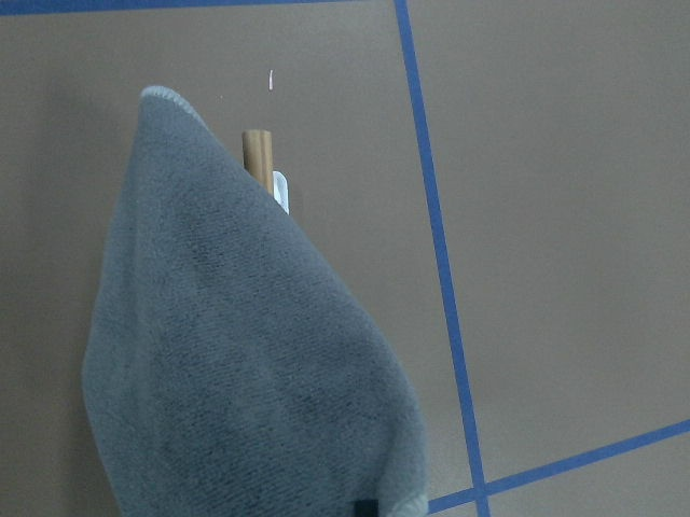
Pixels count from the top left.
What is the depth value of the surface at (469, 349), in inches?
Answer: 15.7 in
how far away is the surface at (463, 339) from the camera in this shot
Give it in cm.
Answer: 39.8 cm
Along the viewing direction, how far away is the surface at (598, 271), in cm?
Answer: 43.1 cm
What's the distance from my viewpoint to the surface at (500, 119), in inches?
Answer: 16.2 in
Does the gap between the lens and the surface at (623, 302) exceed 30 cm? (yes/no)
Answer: yes
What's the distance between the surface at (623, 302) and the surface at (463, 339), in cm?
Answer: 15.6 cm
